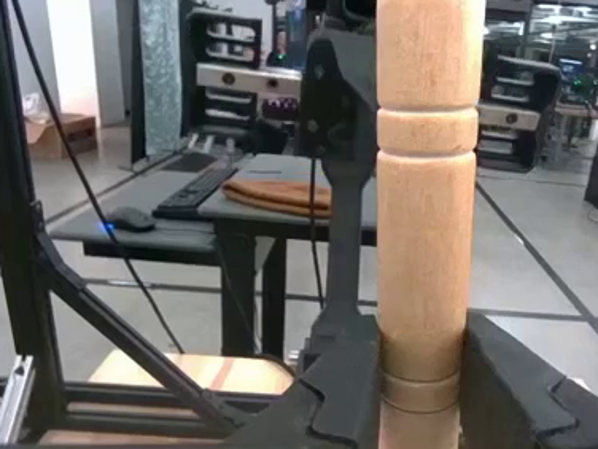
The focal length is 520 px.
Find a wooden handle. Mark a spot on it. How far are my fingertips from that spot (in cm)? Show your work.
Where the fingertips would meet: at (416, 336), depth ≈ 10.9 cm
Wooden handle: at (431, 0), depth ≈ 7.5 cm
Forward = object depth - fingertip depth = 7.5 - 10.9 = -3.4 cm
Right of the fingertips ≈ -0.1 cm
Down from the fingertips ≈ -5.5 cm
Distance = √(forward² + right² + down²) = √((-3.4)² + (-0.1)² + (-5.5)²) = 6.5 cm
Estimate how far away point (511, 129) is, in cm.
26.6
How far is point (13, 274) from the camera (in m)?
0.567
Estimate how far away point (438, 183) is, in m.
0.084
